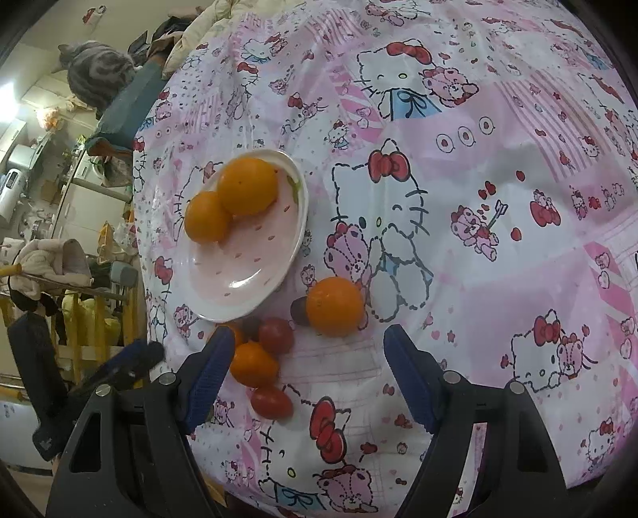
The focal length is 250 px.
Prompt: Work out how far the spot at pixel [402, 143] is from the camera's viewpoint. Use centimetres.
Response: 16.8 centimetres

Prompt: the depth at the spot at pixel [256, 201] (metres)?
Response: 0.232 metres

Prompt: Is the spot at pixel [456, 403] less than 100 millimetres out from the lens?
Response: yep

